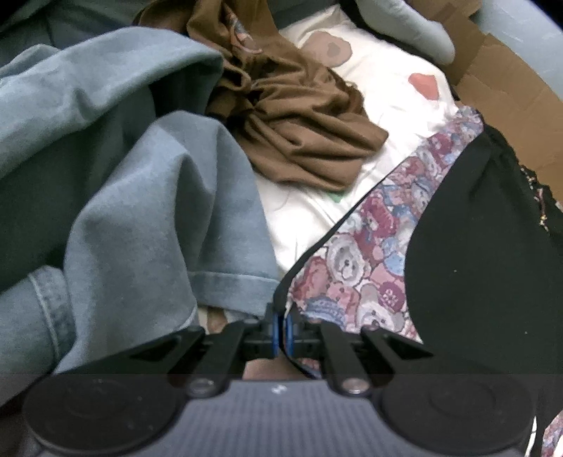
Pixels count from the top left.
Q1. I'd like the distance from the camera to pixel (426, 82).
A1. From where the picture was taken, pixel (426, 82) is about 11.6 in away.

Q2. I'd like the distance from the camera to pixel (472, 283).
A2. From where the picture was taken, pixel (472, 283) is about 8.2 in away.

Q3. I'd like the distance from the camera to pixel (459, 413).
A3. From where the picture was taken, pixel (459, 413) is about 1.7 in away.

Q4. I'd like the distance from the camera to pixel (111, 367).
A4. From where the picture was taken, pixel (111, 367) is about 2.6 in away.

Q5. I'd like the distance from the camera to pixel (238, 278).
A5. From where the picture was taken, pixel (238, 278) is about 6.9 in away.

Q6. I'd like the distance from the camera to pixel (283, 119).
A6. From where the picture was taken, pixel (283, 119) is about 8.4 in away.

